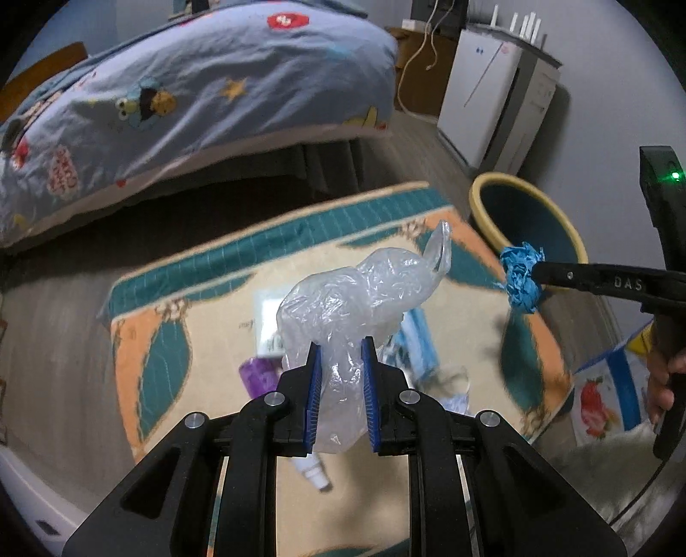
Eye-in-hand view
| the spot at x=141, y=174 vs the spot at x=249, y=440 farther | The spot at x=141, y=174. |
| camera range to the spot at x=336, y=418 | 4 inches. |
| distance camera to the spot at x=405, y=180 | 32 inches. |
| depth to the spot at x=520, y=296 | 7 inches. |
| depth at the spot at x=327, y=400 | 5 inches. |
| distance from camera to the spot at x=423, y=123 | 45 inches. |
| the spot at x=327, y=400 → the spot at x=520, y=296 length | 7 inches. |
